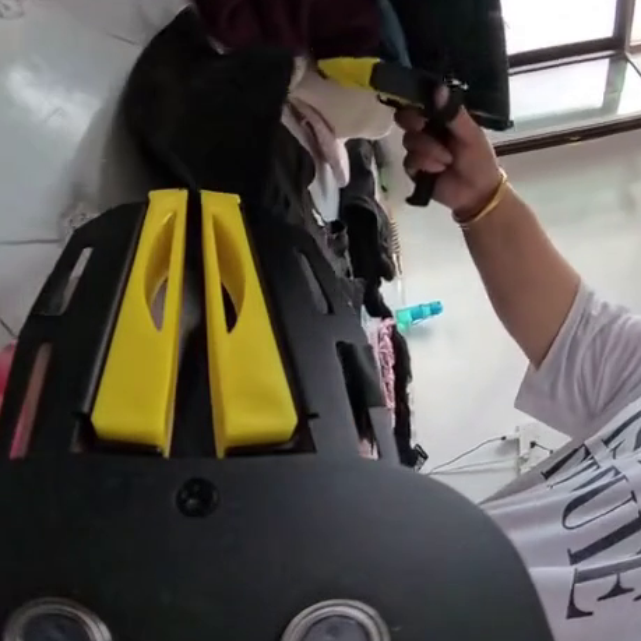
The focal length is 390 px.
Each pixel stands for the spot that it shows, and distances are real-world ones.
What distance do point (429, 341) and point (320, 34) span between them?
81.48 inches

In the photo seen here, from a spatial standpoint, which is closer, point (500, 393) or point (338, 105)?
point (338, 105)

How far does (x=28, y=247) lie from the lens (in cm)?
13.5

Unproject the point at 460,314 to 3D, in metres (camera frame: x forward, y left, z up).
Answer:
(2.313, -0.813, 0.000)

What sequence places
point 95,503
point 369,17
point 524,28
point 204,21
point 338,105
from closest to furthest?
point 95,503, point 204,21, point 369,17, point 338,105, point 524,28

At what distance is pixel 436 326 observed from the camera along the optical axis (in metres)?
2.34

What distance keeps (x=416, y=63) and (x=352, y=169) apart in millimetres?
379

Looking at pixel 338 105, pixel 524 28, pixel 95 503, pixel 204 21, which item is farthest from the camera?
pixel 524 28

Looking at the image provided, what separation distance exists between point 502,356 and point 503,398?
0.744ft

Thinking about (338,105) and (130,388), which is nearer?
(130,388)

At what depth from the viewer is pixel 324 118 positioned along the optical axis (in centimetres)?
59.1

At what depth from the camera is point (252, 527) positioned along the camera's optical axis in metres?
0.05

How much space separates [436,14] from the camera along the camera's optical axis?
1.419 feet

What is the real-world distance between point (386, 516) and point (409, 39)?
621mm

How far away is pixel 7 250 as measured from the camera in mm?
124

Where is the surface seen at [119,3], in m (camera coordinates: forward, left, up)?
(0.175, 0.124, 0.204)

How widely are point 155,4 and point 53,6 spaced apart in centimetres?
12.1

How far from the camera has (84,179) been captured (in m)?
0.16

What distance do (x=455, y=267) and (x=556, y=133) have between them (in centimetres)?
105.2

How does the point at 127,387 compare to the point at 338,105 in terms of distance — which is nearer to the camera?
the point at 127,387

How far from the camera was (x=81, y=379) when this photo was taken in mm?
65

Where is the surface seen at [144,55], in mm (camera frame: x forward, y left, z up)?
(203, 114, 176)

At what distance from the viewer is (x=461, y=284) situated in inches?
92.98
